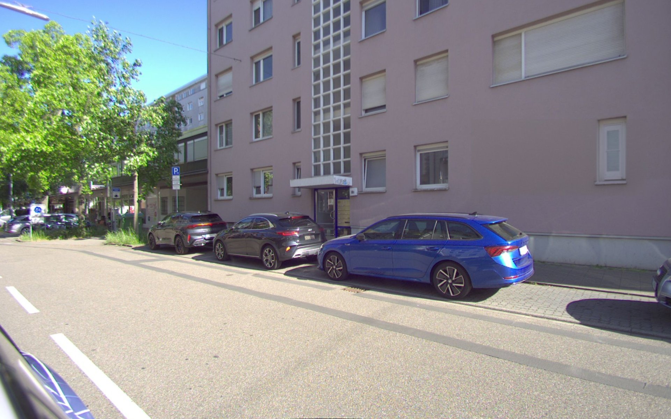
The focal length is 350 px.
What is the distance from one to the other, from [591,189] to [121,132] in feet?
66.6

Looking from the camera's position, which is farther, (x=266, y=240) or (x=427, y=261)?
(x=266, y=240)

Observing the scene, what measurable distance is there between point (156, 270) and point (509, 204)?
9778 millimetres

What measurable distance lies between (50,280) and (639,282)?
12.4 meters

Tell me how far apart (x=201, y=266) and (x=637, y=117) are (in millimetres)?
11714

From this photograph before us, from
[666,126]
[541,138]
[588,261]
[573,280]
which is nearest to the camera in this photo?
[573,280]

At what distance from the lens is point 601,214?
8.17 m

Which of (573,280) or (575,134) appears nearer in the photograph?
(573,280)

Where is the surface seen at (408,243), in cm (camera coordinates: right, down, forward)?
(149, 66, 663)

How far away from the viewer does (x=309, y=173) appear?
575 inches

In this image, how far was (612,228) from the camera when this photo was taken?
8.02 m

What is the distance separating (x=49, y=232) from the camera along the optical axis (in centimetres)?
2161

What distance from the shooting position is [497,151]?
9.91m

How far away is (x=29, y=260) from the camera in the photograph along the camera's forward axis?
12.0 metres

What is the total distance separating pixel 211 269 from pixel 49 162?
1904 cm

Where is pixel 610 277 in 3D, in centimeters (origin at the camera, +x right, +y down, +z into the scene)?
(573, 137, 713)

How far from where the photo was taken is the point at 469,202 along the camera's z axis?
10.2 m

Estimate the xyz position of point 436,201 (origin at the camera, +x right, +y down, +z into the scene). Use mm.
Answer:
(3317, -202, 10861)

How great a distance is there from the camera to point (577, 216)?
843cm

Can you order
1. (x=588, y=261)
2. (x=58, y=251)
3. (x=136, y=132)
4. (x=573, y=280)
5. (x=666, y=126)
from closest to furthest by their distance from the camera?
(x=573, y=280) → (x=666, y=126) → (x=588, y=261) → (x=58, y=251) → (x=136, y=132)

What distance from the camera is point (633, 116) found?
777cm

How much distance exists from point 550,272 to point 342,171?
25.6ft

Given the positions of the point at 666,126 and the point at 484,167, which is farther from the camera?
the point at 484,167
